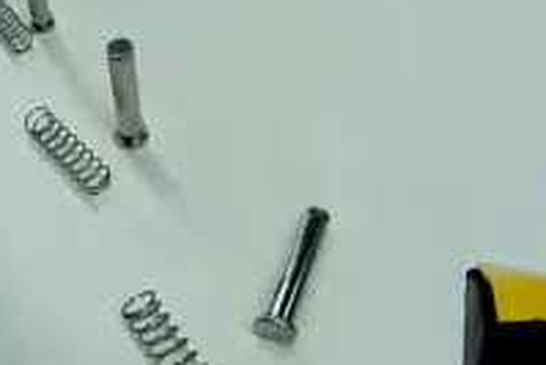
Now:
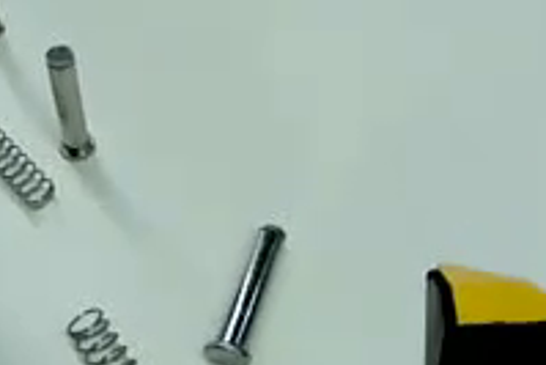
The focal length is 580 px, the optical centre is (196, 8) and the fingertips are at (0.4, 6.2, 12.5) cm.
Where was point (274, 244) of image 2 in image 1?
[320, 226]
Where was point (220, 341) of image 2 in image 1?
[269, 315]
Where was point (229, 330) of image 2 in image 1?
[277, 304]
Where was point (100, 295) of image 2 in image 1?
[153, 276]
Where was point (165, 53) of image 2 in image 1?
[214, 46]
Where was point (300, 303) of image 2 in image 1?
[344, 284]
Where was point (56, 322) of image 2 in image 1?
[111, 303]
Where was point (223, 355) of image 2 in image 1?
[271, 328]
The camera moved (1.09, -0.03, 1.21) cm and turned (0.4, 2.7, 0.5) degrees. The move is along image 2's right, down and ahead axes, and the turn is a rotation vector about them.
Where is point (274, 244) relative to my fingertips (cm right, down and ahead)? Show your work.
Match in image 1: (320, 226)
Lens distortion: too large to triangulate
Depth by eye: about 20.9 cm
Right of the camera: about 3.0 cm
Down from the camera: about 9.1 cm
Offset = (right, down, depth) - fingertips = (3.0, 9.1, 20.9) - (0.4, 6.2, 12.5) = (2.6, 2.9, 8.4) cm
Between the fingers? no
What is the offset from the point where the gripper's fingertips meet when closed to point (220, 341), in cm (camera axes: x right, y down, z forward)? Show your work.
Match in image 1: (269, 315)
Lens distortion: too large to triangulate
Depth by eye: about 17.2 cm
Right of the camera: about 0.8 cm
Down from the camera: about 11.2 cm
Offset = (right, down, depth) - fingertips = (0.8, 11.2, 17.2) - (0.4, 6.2, 12.5) = (0.4, 5.0, 4.7) cm
Between the fingers? no
